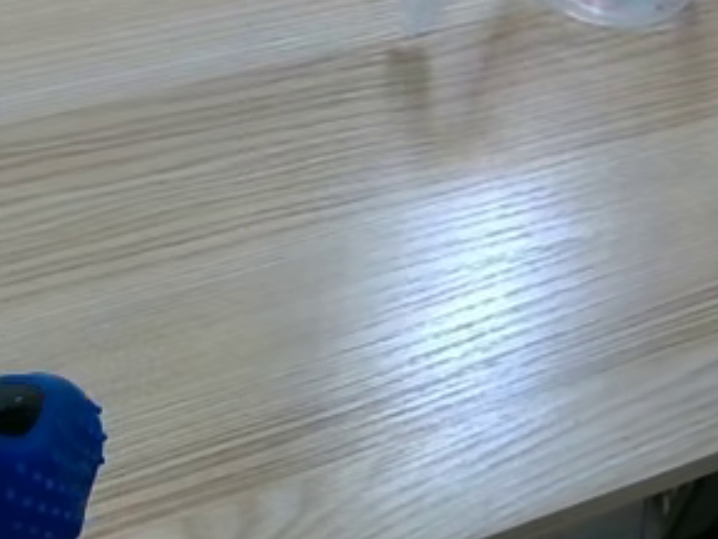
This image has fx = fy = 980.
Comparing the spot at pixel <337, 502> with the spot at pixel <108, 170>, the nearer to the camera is the spot at pixel <337, 502>.
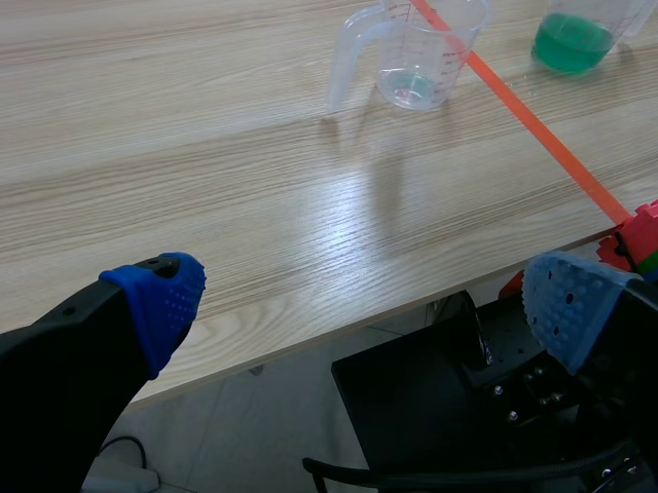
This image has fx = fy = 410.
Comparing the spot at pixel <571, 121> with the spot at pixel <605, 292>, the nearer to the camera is the spot at pixel <605, 292>.
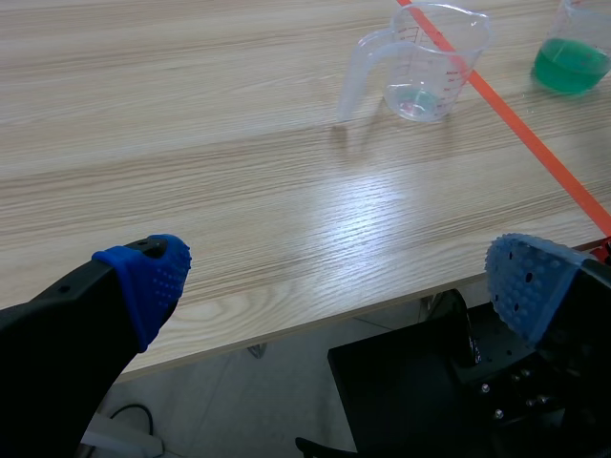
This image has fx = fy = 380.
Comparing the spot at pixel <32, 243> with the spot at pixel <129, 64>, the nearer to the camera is the spot at pixel <32, 243>.
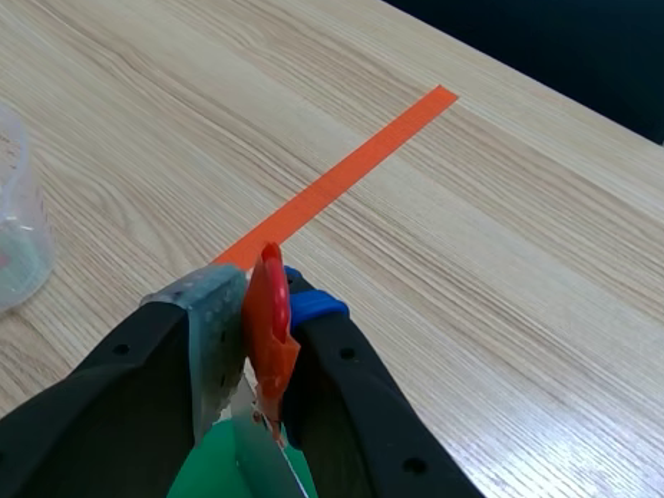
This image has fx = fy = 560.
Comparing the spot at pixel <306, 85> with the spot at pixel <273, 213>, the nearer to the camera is the spot at pixel <273, 213>.
